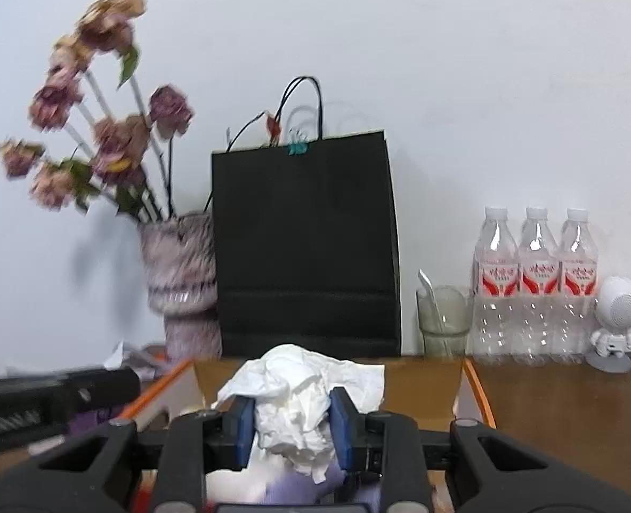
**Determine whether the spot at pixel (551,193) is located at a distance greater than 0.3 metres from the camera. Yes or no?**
yes

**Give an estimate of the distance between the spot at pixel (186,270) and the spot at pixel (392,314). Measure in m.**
Just about 0.306 metres.

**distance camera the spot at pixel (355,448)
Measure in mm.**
Around 89 millimetres.

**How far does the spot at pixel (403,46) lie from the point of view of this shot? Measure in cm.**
52.9 centimetres, roughly.

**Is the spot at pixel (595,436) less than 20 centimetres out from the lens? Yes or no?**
no

